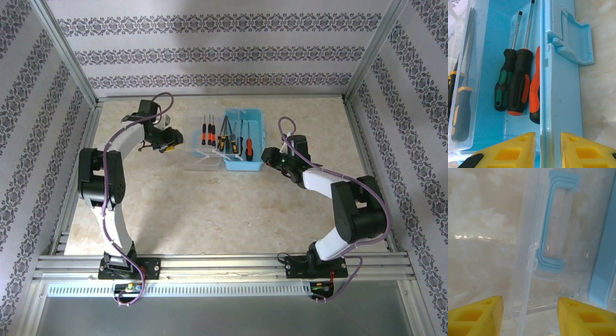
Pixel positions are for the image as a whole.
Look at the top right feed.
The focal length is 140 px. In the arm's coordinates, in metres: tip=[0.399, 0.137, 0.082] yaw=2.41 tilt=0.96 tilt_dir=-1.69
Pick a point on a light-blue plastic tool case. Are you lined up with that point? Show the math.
Light-blue plastic tool case: pixel (561, 88)
Spot straight below the gripper: (551, 138)
Gap right in the picture ≈ -0.002 m
Gap up in the picture ≈ 0.040 m
Picture right, in the arm's axes = (cos(yaw), sin(yaw)) = (cos(2.41), sin(2.41)) = (-0.744, 0.668)
Picture up, in the arm's axes = (-sin(yaw), cos(yaw)) = (-0.668, -0.744)
Move = gap right × picture right + gap up × picture up = -0.002 × (-0.744, 0.668) + 0.040 × (-0.668, -0.744) = (-0.025, -0.031) m
Goal = tip + move = (0.399, 0.137) + (-0.025, -0.031) = (0.374, 0.106) m
Length of the move = √((-0.025)² + (-0.031)²) = 0.040 m
Lined up (within 0.02 m)? 0.040 ≥ 0.02, so no
